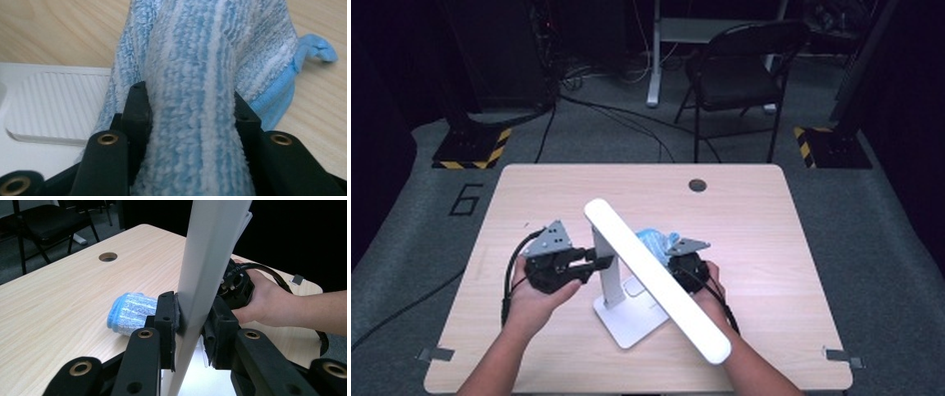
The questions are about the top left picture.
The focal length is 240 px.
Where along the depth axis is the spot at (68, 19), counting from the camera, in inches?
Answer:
About 7.0 inches from the camera.
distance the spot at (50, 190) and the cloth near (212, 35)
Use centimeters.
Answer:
I get 6.5 centimeters.
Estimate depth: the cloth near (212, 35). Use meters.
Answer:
Somewhere near 0.079 meters.
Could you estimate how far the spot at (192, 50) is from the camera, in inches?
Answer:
3.0 inches.
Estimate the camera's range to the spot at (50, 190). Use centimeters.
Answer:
The spot at (50, 190) sits about 6.2 centimeters away.
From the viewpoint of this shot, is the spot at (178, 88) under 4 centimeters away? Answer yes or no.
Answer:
No
